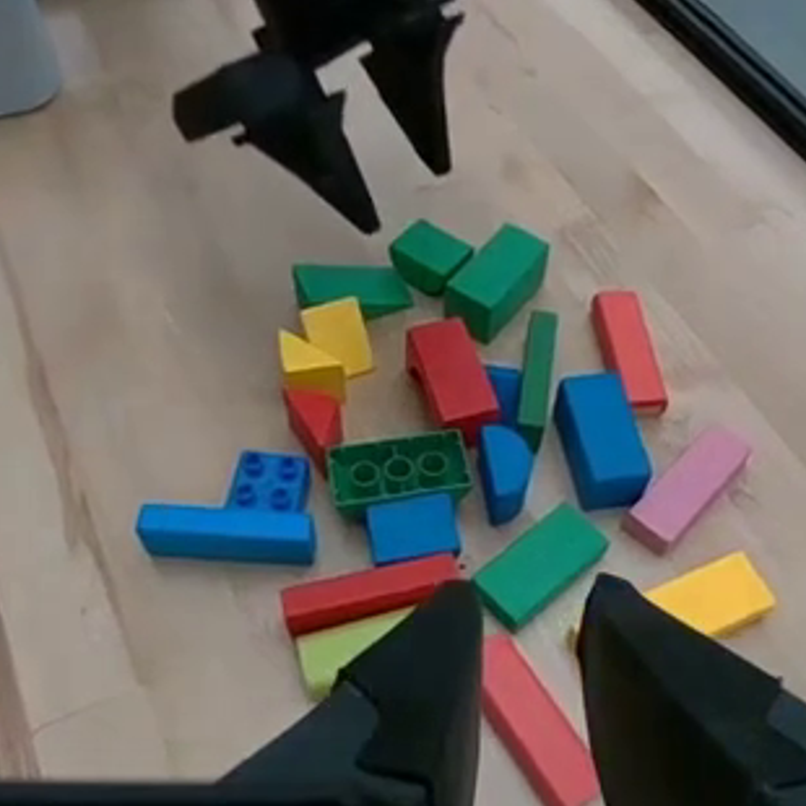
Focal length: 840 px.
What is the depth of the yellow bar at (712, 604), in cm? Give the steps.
True size ≈ 3.3 cm
Edges: (696, 567), (727, 636)
Apparent size = √((727 - 696)² + (636 - 567)²) = 76 px
Depth = focal length · true size / apparent size = 840 · 3.3 / 76 = 36.5 cm
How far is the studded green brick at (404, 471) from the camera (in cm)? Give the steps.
True size ≈ 6.4 cm
Edges: (328, 482), (465, 464)
Apparent size = √((465 - 328)² + (482 - 464)²) = 138 px
Depth = focal length · true size / apparent size = 840 · 6.4 / 138 = 39.0 cm
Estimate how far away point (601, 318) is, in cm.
46.0
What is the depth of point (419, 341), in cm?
42.1
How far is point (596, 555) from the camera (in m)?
0.382
